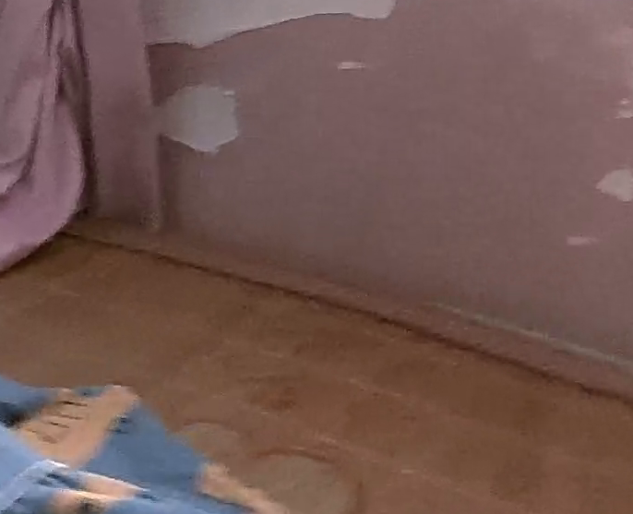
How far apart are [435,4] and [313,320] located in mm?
274

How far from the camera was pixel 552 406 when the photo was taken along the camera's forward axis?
0.42m

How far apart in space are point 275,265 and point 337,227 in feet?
0.23

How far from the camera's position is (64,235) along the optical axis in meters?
0.56

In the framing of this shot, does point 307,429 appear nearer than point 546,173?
Yes

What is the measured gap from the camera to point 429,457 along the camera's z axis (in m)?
0.34

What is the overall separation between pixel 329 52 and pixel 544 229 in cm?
22.2

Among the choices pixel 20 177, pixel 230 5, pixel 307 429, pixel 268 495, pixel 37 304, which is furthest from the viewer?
pixel 230 5

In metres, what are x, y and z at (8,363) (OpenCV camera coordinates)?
(-0.168, 0.055, 0.349)

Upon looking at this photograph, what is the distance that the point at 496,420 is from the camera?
38.7 centimetres

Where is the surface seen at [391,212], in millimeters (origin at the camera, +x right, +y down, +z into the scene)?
(63, -38, 575)

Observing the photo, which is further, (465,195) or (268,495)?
(465,195)

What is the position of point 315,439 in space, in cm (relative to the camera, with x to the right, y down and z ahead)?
(0.0, 9.0, 33.5)

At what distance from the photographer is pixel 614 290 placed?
20.58 inches

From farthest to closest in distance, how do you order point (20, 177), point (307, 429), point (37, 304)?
point (20, 177), point (37, 304), point (307, 429)

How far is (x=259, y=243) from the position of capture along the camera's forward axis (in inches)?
24.35

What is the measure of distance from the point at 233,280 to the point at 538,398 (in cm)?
23.8

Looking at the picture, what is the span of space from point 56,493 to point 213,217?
1.391 ft

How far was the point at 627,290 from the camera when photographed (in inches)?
20.42

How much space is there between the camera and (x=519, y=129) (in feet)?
1.73

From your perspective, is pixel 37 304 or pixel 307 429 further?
pixel 37 304

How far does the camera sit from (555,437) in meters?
0.38

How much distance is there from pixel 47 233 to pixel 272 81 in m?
0.23
